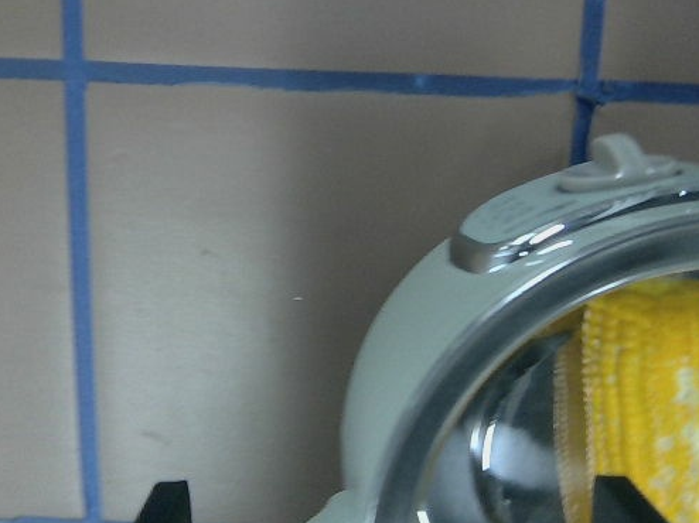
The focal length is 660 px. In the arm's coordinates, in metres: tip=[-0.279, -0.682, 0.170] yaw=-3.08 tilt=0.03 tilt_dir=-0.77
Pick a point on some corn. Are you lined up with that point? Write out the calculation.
Corn: pixel (644, 368)
Going straight down, the gripper lands at: (379, 430)
Error right in the picture ~ 0.097 m
Error up in the picture ~ 0.009 m
Picture right, in the arm's axes = (cos(yaw), sin(yaw)) = (cos(-3.08), sin(-3.08)) = (-0.998, -0.062)
Picture up, in the arm's axes = (-sin(yaw), cos(yaw)) = (0.062, -0.998)
Move = error right * picture right + error up * picture up = 0.097 * (-0.998, -0.062) + 0.009 * (0.062, -0.998) = (-0.096, -0.015) m
Target = tip + move = (-0.279, -0.682) + (-0.096, -0.015) = (-0.375, -0.697) m
Length of the move = sqrt((-0.096)**2 + (-0.015)**2) = 0.097 m
Lined up (within 0.02 m)? 0.097 >= 0.02, so no
